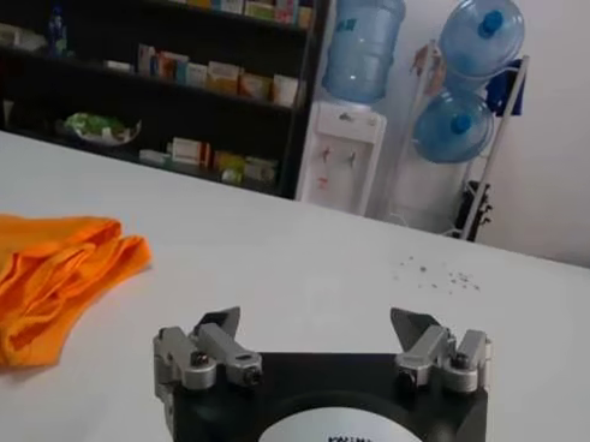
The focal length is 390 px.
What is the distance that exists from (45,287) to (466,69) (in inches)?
58.44

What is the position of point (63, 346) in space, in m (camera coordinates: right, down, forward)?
(-0.172, 0.093, 0.290)

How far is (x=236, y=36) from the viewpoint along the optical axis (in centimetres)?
184.0

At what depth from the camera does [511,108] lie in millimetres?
1430

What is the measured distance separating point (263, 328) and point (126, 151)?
1.809 metres

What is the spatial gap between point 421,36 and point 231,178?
3.437ft

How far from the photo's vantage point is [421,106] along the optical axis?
154.3 cm

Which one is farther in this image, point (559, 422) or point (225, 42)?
point (225, 42)

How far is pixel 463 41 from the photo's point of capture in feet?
4.437

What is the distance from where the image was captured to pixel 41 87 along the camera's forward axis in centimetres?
208.0

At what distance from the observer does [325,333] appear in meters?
0.366

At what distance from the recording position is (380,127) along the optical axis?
1521 mm

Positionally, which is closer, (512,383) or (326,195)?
(512,383)

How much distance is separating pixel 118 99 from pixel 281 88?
94.3cm

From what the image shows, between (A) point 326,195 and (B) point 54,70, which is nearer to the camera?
(A) point 326,195

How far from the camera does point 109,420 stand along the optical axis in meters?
0.246

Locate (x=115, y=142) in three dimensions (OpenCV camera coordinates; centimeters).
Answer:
(-87.6, -38.5, 192.6)
